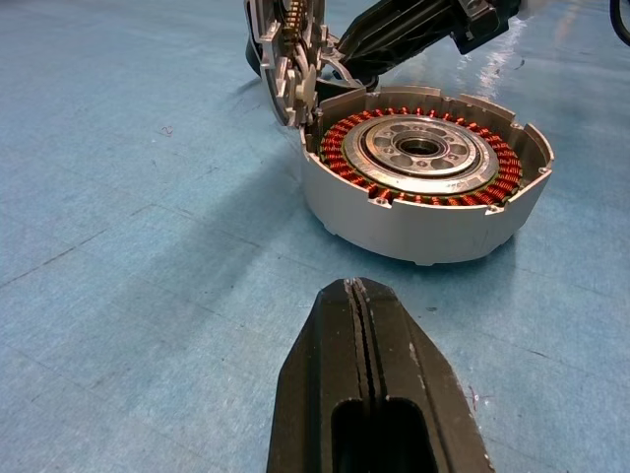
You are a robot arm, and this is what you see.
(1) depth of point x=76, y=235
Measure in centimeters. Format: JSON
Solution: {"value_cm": 14.3}
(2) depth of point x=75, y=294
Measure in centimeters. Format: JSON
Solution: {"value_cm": 12.4}
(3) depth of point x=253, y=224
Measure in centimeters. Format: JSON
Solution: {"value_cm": 15.3}
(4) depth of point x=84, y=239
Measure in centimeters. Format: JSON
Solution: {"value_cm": 14.1}
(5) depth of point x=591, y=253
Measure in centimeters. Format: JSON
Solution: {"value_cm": 14.9}
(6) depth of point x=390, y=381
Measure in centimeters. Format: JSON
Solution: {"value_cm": 6.2}
